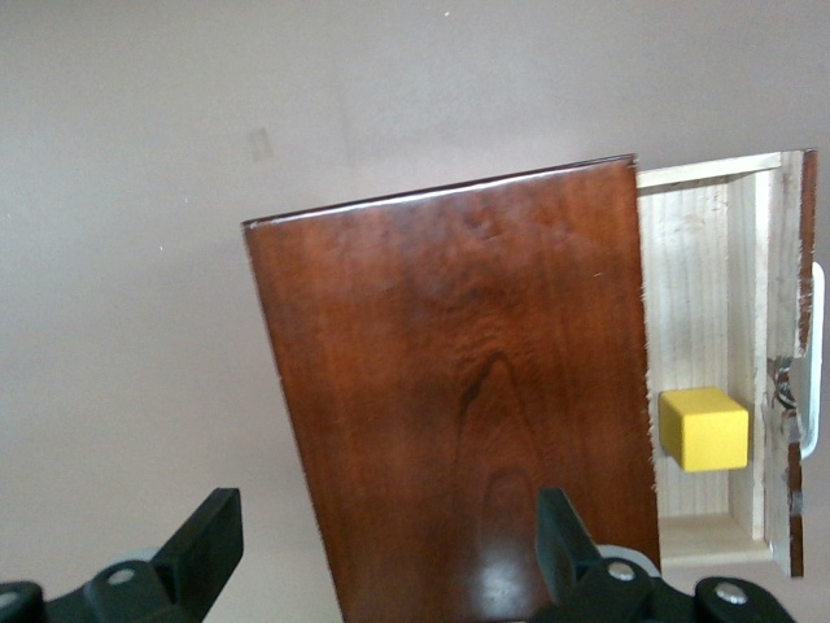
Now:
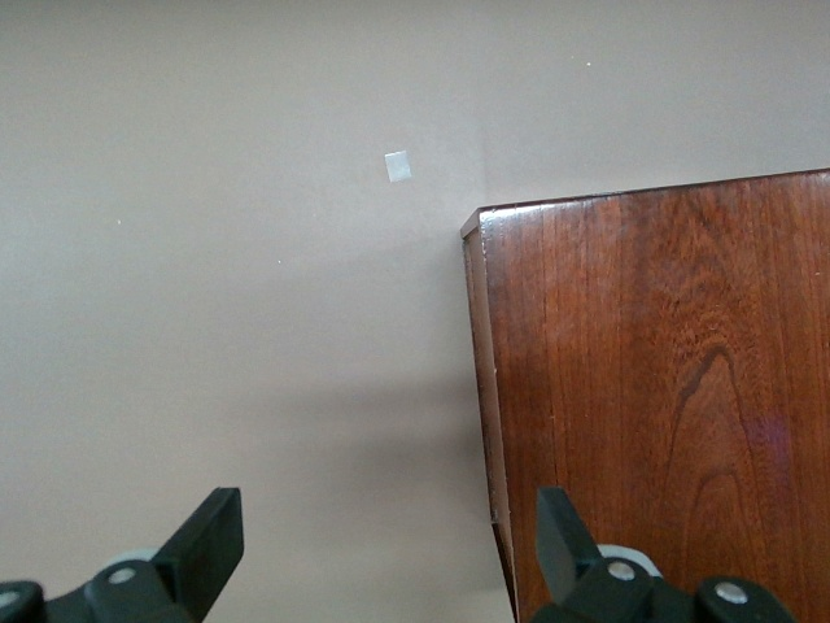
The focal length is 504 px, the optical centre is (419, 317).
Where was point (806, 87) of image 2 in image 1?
[699, 20]
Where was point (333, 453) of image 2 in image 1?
[237, 423]
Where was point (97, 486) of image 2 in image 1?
[43, 452]
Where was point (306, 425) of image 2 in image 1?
[210, 398]
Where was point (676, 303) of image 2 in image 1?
[448, 310]
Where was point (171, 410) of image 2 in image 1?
[92, 387]
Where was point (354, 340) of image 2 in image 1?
[241, 320]
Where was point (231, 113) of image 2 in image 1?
[93, 101]
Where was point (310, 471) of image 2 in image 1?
[219, 439]
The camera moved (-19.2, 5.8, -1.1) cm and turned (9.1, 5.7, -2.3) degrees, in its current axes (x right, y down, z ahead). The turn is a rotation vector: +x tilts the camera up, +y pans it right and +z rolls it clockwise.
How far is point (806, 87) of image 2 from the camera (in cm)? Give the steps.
Match in image 1: (699, 20)
Lens distortion: small
Without the rotation = (699, 20) rotated by (-9.1, -5.7, 2.3) degrees = (628, 139)
Disparity in x = 628 - 806 = -178 px
Pixels from centre = 628 - 419 = 209 px
Depth = (focal length × move right - pixels from centre × move ahead) / disparity = (504 × (-19.2) - 209 × (-1.1)) / (-178) = (-9676.8 - (-229.9)) / (-178) = -9446.9 / (-178) = 53.1 cm
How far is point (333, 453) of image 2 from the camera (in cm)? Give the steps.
Match in image 1: (237, 423)
Lens distortion: small
Without the rotation = (237, 423) rotated by (-9.1, -5.7, 2.3) degrees = (161, 508)
Disparity in x = 161 - 333 = -172 px
Pixels from centre = 161 - 419 = -258 px
Depth = (focal length × move right - pixels from centre × move ahead) / disparity = (504 × (-19.2) - (-258) × (-1.1)) / (-172) = (-9676.8 - 283.8) / (-172) = -9960.6 / (-172) = 57.9 cm
